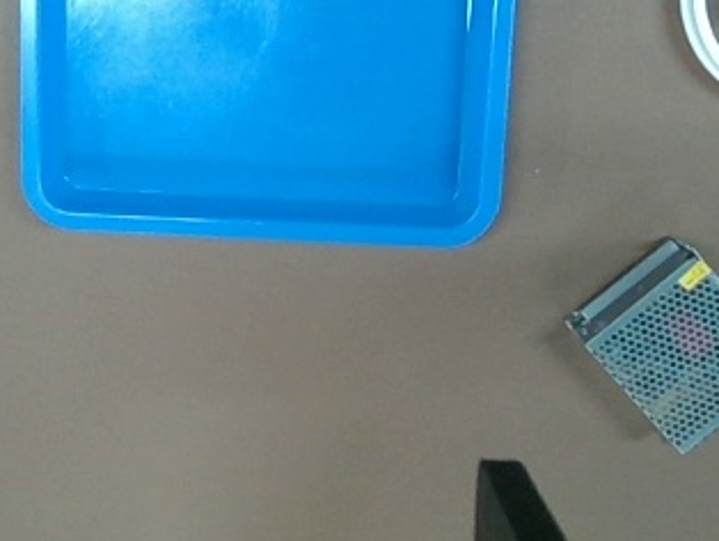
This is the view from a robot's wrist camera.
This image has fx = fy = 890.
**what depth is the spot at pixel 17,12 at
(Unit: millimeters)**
Around 594 mm

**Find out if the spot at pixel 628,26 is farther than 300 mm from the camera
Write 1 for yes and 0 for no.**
1

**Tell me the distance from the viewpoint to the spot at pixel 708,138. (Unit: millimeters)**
Around 649 mm

